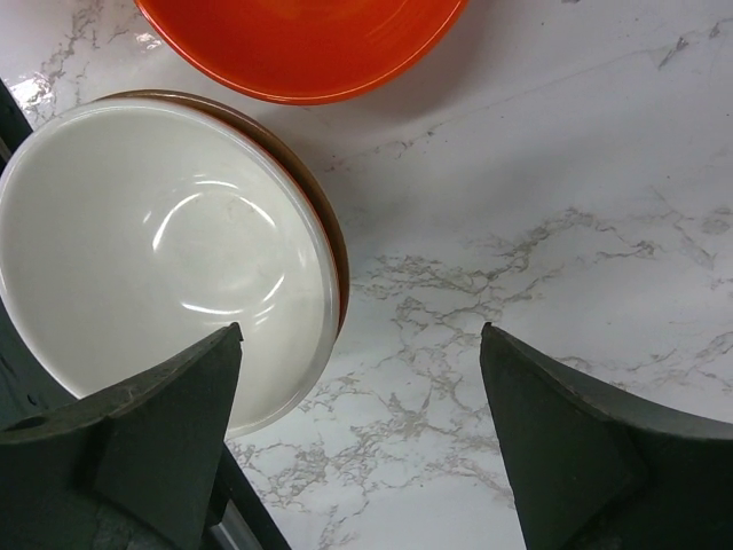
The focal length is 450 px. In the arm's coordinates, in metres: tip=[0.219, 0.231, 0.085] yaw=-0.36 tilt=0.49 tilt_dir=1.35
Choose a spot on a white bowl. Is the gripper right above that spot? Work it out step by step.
White bowl: at (149, 241)
Spot straight below the gripper: (371, 261)
Gap right in the image ≈ -0.095 m
Gap up in the image ≈ 0.017 m
Image right, in the arm's axes = (cos(yaw), sin(yaw)) = (cos(-0.36), sin(-0.36)) = (0.936, -0.352)
Image up, in the arm's axes = (-sin(yaw), cos(yaw)) = (0.352, 0.936)
Move = gap right × image right + gap up × image up = -0.095 × (0.936, -0.352) + 0.017 × (0.352, 0.936) = (-0.083, 0.049) m
New position = tip + move = (0.219, 0.231) + (-0.083, 0.049) = (0.136, 0.280) m
Distance to move = √((-0.083)² + 0.049²) = 0.096 m
Lined up (within 0.02 m)? 0.096 ≥ 0.02, so no
